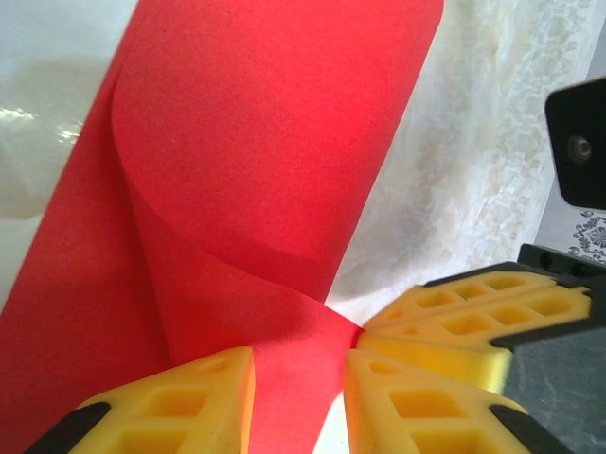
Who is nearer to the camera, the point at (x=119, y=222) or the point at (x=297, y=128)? The point at (x=119, y=222)
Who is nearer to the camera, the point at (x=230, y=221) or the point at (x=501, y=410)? The point at (x=501, y=410)
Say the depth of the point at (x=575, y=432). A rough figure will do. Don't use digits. Eight centimetres
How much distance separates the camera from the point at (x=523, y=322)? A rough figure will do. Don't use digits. Nine centimetres
